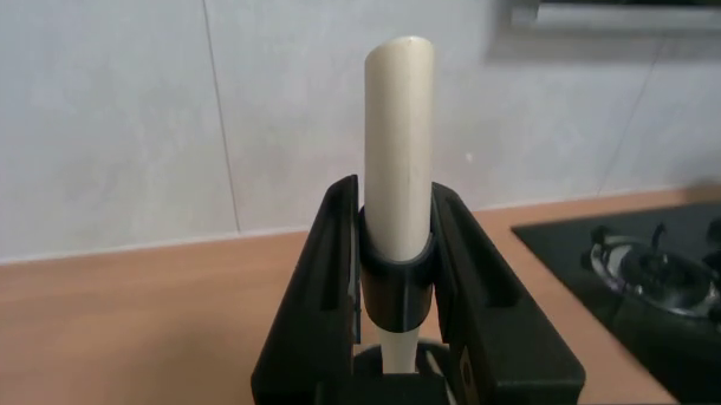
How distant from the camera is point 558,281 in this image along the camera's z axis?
635 mm

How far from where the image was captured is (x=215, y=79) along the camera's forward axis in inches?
22.35

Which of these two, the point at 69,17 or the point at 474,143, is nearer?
the point at 69,17

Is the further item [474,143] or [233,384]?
[474,143]

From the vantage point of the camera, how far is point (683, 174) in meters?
0.99

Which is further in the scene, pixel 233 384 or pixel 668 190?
pixel 668 190

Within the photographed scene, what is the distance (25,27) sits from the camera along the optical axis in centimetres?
47.7

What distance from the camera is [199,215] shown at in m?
0.69

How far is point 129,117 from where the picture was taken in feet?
1.85

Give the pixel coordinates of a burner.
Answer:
(649,272)

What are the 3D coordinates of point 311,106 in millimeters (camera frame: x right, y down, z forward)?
(-79, -154, 630)

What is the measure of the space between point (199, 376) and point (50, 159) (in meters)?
0.40

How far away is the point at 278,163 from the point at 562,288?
517 millimetres

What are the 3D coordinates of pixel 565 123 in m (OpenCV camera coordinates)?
(0.426, -0.164, 0.798)

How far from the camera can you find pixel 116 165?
0.60 meters

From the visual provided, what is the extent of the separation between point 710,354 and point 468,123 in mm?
502

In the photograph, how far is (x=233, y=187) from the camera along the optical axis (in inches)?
26.47

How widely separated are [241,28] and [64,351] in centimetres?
46.8
